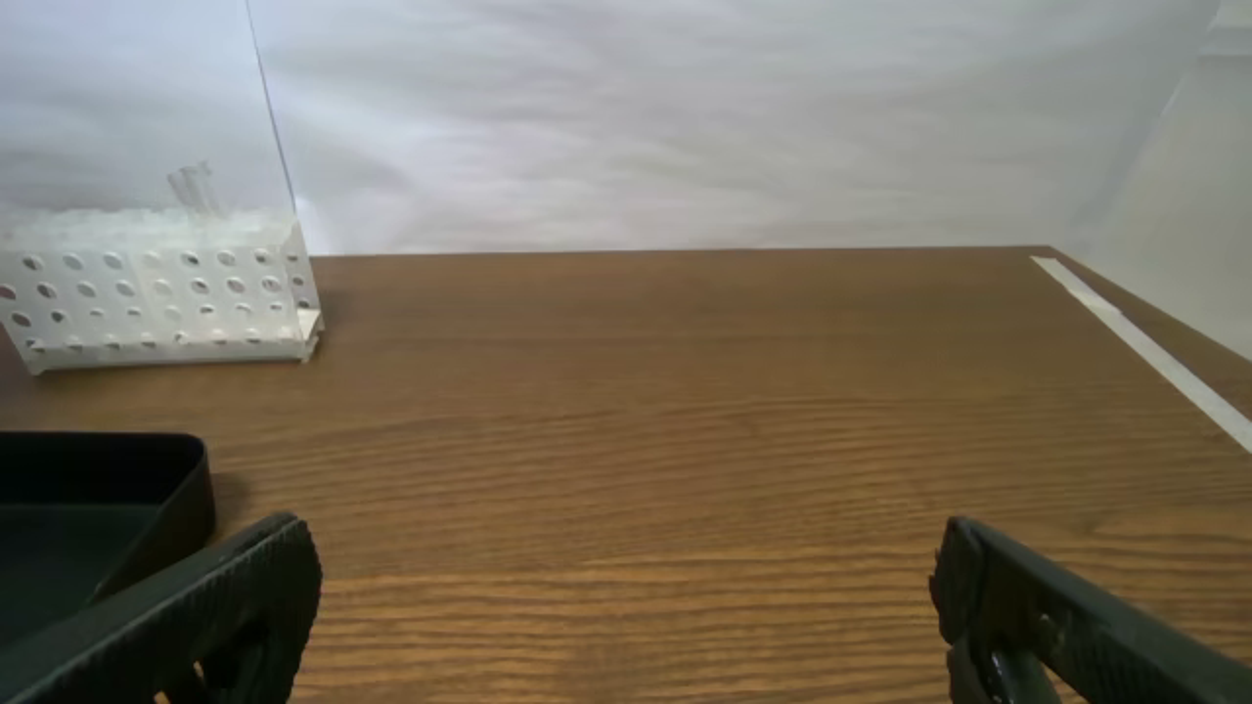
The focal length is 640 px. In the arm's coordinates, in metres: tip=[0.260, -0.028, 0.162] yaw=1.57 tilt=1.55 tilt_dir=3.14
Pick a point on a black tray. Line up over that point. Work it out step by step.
Black tray: pixel (106, 491)
Where the gripper would land: below the picture
Error right in the picture ~ -0.262 m
Error up in the picture ~ 0.171 m
Picture right, in the arm's axes = (cos(yaw), sin(yaw)) = (cos(1.57), sin(1.57)) = (0.001, 1.000)
Picture up, in the arm's axes = (-sin(yaw), cos(yaw)) = (-1.000, 0.001)
Move = error right * picture right + error up * picture up = -0.262 * (0.001, 1.000) + 0.171 * (-1.000, 0.001) = (-0.171, -0.262) m
Target = tip + move = (0.260, -0.028) + (-0.171, -0.262) = (0.089, -0.290) m
Length of the move = sqrt((-0.171)**2 + (-0.262)**2) = 0.313 m
Lined up before the move (within 0.02 m)? 0.313 >= 0.02, so no
